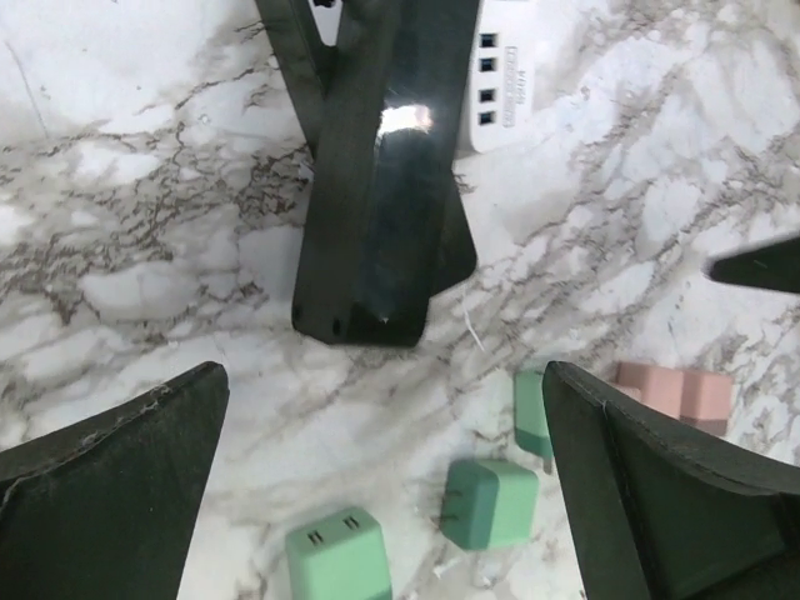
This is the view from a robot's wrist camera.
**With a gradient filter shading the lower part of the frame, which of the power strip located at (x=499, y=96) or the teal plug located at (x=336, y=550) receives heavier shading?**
the teal plug

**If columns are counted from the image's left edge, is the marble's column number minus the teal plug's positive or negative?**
negative

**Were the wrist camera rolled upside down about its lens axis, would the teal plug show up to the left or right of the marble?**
left

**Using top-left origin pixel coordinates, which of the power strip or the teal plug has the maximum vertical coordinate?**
the teal plug

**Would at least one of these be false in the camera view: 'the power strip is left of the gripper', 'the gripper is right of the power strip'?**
yes

